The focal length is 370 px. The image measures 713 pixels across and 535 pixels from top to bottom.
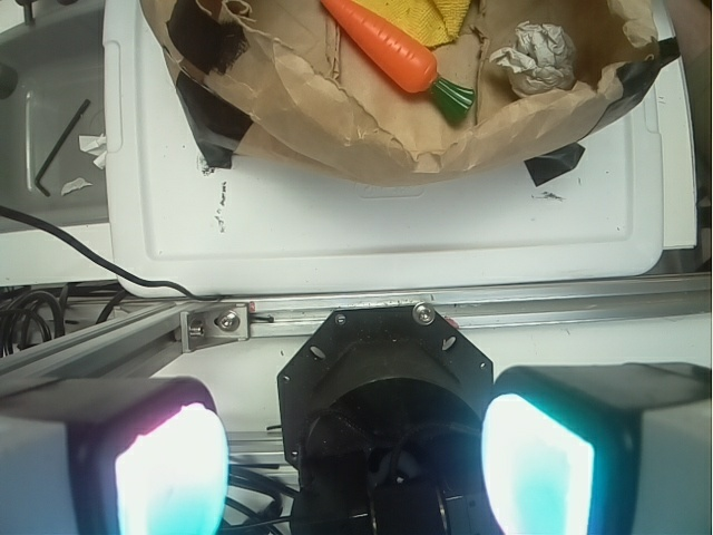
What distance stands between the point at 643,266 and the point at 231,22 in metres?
0.322

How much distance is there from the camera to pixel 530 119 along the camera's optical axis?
14.9 centimetres

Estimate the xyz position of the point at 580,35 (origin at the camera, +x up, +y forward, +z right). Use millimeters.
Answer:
(172, 245, 175)

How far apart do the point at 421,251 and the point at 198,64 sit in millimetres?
193

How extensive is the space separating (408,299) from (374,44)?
18.7 cm

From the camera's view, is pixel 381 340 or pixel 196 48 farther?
pixel 381 340

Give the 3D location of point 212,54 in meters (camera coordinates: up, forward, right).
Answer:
(0.092, 0.150, -0.053)

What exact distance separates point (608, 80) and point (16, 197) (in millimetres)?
435

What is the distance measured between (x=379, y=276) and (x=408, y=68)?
0.151 m

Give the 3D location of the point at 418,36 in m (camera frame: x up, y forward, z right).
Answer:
(0.174, 0.262, 0.058)

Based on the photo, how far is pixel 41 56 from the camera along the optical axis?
0.296m

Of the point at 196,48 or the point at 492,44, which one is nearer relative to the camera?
the point at 196,48

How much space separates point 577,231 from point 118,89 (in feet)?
1.254

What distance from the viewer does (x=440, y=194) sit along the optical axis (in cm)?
27.7

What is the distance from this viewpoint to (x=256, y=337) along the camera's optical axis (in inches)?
12.20

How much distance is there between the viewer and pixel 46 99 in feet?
0.977

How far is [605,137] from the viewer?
26.8 centimetres

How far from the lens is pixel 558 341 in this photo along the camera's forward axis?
0.282m

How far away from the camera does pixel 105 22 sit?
281mm

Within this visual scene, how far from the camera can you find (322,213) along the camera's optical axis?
28.4 centimetres
